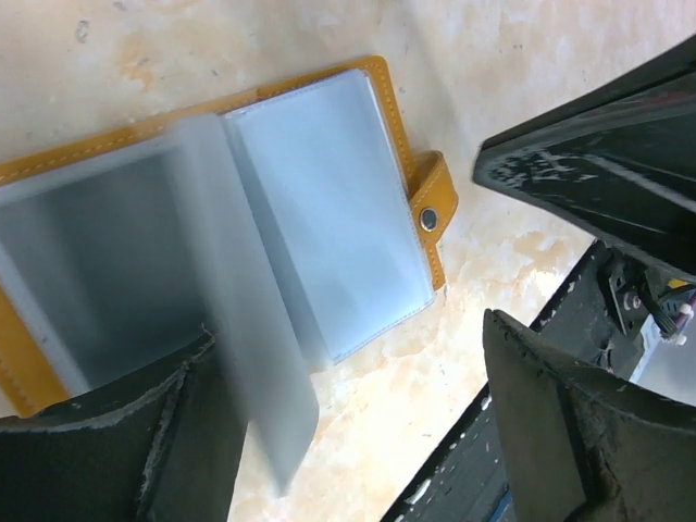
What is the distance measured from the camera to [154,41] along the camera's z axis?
143 mm

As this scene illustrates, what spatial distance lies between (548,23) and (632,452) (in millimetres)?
263

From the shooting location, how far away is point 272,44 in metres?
0.165

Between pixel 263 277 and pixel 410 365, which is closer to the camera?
pixel 263 277

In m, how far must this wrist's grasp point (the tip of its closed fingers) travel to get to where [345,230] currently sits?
0.038

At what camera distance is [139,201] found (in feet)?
0.460

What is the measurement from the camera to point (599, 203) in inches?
6.00

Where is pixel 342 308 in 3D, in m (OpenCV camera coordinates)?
(-0.002, 0.017, 0.173)

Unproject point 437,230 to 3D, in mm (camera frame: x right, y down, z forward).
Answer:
(38, -13, 197)

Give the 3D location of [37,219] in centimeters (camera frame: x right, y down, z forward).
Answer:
(-8.3, -1.1, 12.8)

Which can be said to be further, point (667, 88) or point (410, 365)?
point (410, 365)

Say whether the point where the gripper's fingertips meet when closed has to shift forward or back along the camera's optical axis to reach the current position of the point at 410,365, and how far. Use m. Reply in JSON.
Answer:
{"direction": "forward", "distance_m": 0.071}

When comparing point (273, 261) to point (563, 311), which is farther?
point (563, 311)

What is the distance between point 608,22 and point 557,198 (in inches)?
8.57

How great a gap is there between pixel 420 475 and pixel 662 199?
0.167 meters

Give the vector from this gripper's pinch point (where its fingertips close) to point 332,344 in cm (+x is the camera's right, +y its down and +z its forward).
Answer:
(-1.3, 1.1, 2.4)

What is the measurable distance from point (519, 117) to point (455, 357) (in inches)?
5.23

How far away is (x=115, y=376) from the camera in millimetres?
140

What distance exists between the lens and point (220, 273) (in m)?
0.146

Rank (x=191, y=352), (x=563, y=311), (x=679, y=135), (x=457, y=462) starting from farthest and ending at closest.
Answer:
(x=563, y=311), (x=457, y=462), (x=679, y=135), (x=191, y=352)

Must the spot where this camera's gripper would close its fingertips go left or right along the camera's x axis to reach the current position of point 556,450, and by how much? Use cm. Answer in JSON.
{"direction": "right", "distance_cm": 3.3}

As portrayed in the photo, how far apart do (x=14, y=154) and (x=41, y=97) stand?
1.7 cm

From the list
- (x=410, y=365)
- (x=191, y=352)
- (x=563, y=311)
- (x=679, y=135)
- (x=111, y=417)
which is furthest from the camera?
(x=563, y=311)

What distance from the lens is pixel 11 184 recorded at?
4.96 inches

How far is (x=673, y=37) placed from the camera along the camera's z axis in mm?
357

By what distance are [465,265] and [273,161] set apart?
0.122 m

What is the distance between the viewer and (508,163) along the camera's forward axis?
0.152m
